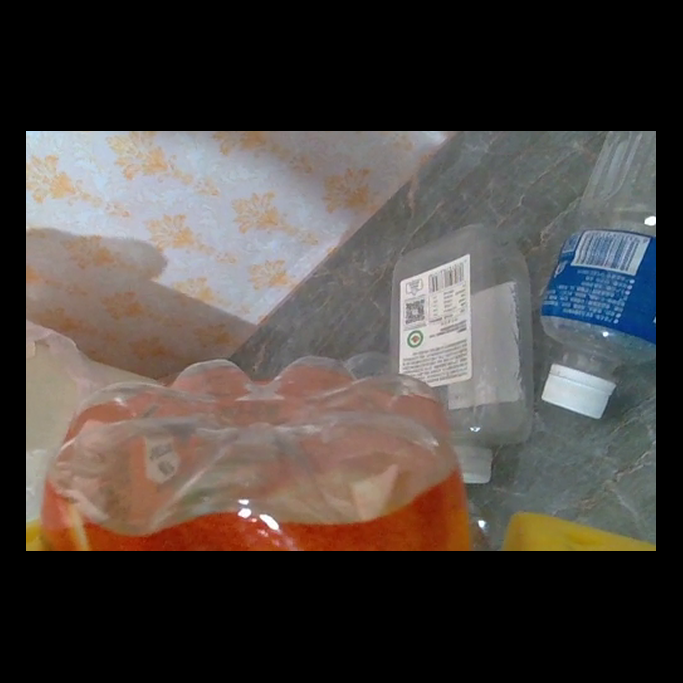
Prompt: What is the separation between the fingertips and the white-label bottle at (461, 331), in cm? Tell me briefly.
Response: approx 24 cm

